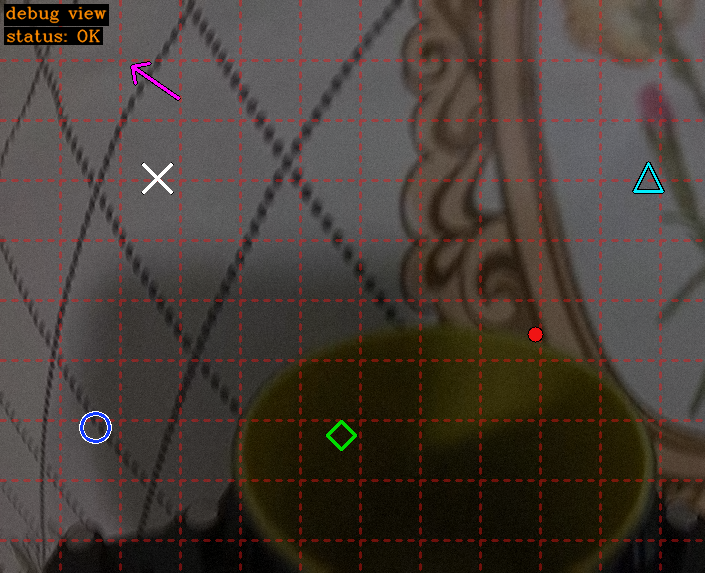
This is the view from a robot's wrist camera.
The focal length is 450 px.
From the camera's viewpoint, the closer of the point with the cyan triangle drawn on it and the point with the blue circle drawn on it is the point with the cyan triangle drawn on it.
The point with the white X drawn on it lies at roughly 11.7 centimeters from the camera.
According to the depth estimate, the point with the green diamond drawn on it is 9.7 centimeters from the camera.
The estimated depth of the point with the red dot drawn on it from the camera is 10.9 centimeters.
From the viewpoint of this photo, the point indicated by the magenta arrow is 11.3 centimeters away.
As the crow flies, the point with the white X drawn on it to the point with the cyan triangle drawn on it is 13.3 centimeters.
